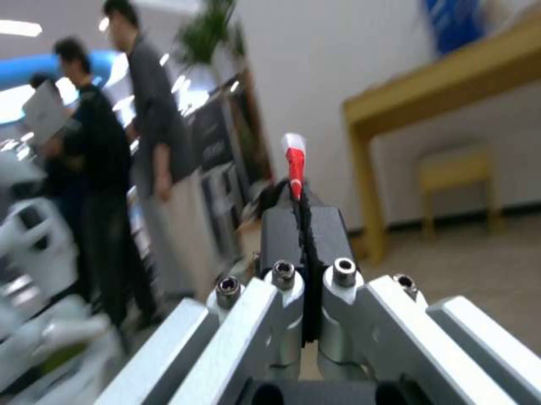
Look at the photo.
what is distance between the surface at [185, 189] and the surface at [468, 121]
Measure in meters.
1.74
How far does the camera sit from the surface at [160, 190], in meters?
1.47
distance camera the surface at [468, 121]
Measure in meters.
1.69
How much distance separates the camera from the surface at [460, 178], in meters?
1.58
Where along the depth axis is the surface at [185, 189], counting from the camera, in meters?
1.56
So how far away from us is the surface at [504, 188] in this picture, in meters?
1.65
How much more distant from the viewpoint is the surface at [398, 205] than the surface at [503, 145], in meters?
0.36
